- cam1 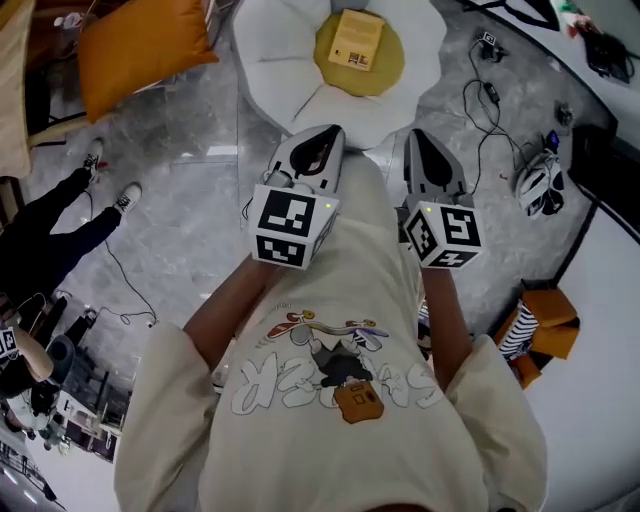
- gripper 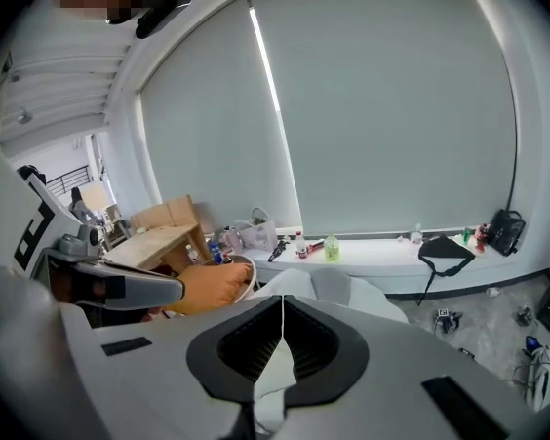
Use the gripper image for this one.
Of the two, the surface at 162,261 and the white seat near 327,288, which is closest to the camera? the white seat near 327,288
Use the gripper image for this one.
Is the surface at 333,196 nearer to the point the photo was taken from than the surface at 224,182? yep
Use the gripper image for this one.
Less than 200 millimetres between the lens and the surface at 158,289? yep
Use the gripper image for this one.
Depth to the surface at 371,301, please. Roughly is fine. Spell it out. six hundred thirty-nine millimetres
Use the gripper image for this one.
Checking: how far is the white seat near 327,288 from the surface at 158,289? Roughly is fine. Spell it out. seven hundred ninety-nine millimetres
